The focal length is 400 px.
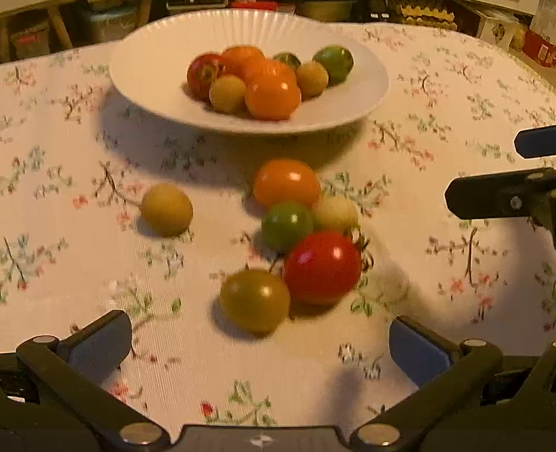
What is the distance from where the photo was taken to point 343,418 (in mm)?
159

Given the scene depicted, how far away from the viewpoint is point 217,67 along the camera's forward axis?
26.7 centimetres

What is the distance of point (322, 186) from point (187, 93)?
0.123m

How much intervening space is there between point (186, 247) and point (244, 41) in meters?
0.225

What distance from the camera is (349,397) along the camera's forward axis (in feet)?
0.544

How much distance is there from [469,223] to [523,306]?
66 mm

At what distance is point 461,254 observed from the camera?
0.732 ft

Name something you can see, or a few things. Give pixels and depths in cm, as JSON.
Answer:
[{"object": "floral tablecloth", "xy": [2, 206], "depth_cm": 21.3}, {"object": "orange fruit", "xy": [286, 183], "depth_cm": 22.0}, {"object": "white plate", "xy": [165, 81], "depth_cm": 28.2}]

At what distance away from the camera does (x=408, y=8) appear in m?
1.299

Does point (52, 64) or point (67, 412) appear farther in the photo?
point (52, 64)

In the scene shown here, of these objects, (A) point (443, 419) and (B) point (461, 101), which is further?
(B) point (461, 101)

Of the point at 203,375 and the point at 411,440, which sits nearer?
the point at 411,440

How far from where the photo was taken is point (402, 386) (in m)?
0.170

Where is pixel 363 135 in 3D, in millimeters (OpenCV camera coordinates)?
(63, -66, 286)

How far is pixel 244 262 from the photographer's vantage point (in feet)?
0.688

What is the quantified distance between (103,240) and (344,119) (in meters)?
0.156

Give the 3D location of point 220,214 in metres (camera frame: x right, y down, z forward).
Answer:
(-0.033, -0.007, 0.230)

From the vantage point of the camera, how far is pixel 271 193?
0.725ft
